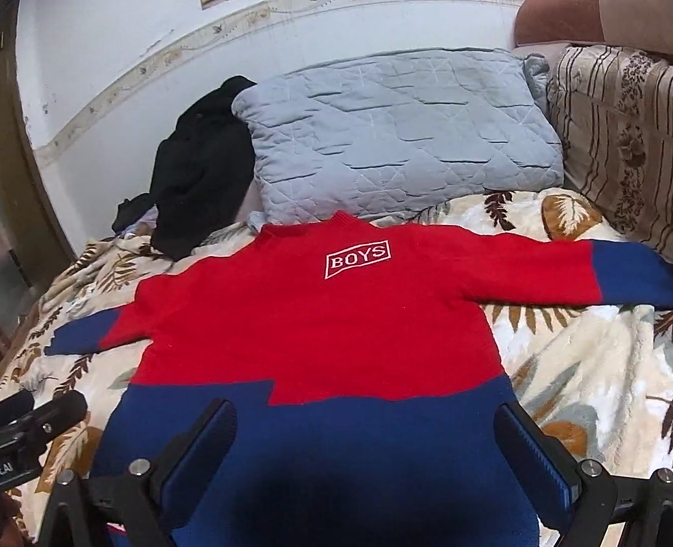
Input: Tell me the distance from the camera to point (483, 63). Answer in a sentence.
Output: The scene depth at point (483, 63) is 47.8 cm.
Input: Could you check which is nearer to the camera, point (589, 449) or point (140, 133)? Answer in a sentence.
Output: In the comparison between point (589, 449) and point (140, 133), the closer to the camera is point (589, 449).
Input: Give me the depth of point (169, 354). Answer in a sentence.
Output: Relative to the camera, point (169, 354) sits at a depth of 33.8 cm.
